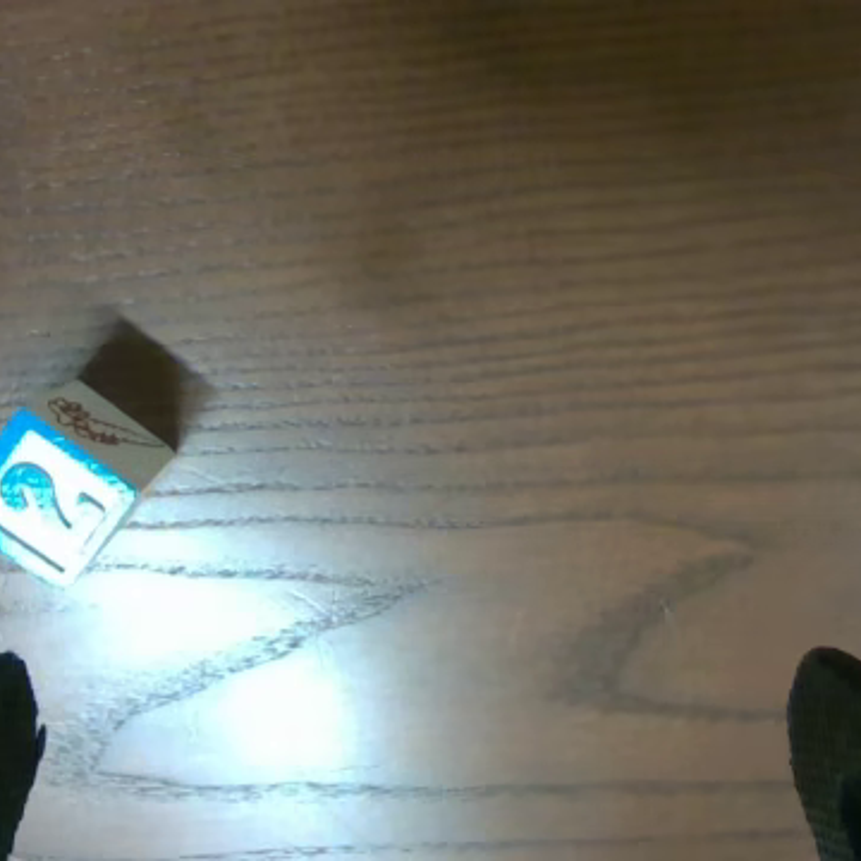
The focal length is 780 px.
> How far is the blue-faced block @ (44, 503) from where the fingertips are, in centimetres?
9.7
